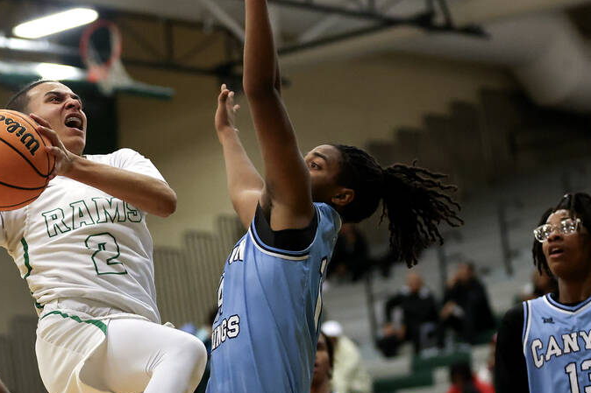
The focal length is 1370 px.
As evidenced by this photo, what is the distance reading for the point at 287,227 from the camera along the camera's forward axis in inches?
178

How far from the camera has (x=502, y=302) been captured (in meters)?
18.0

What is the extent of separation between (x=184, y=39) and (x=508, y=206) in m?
6.16

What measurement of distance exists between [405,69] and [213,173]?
456cm

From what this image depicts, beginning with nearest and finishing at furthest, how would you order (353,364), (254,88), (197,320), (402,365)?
(254,88)
(353,364)
(402,365)
(197,320)

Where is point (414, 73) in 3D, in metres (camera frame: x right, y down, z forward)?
(2.06, -2.15, 24.12)

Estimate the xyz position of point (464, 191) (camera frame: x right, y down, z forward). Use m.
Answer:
(3.00, -0.09, 24.67)

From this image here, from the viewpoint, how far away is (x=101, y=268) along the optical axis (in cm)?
475

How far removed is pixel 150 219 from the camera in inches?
850

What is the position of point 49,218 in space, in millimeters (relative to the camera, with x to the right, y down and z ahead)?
(-879, 78, 4854)

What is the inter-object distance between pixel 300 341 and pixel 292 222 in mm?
396

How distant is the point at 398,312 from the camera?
58.3 ft

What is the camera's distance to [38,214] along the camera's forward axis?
4.89m

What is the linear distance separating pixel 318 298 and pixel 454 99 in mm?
20352

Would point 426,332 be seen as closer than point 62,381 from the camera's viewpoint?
No

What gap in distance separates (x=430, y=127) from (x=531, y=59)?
2.18 m

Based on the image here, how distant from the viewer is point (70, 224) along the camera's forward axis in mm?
4819

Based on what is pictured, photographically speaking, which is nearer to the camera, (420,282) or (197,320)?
(420,282)

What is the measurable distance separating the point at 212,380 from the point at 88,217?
2.42ft

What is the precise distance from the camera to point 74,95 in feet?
16.5

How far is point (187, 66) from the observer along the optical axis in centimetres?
1969

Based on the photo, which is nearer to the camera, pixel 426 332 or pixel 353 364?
pixel 353 364

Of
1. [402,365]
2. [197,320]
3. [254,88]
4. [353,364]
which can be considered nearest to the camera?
[254,88]
